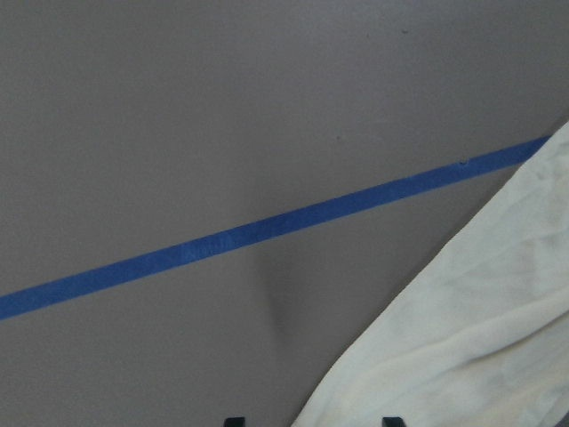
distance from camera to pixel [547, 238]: 214 mm.
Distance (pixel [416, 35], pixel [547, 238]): 127 mm.
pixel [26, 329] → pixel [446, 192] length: 207 mm.
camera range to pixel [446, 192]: 212 mm.
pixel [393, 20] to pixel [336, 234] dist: 118 mm.
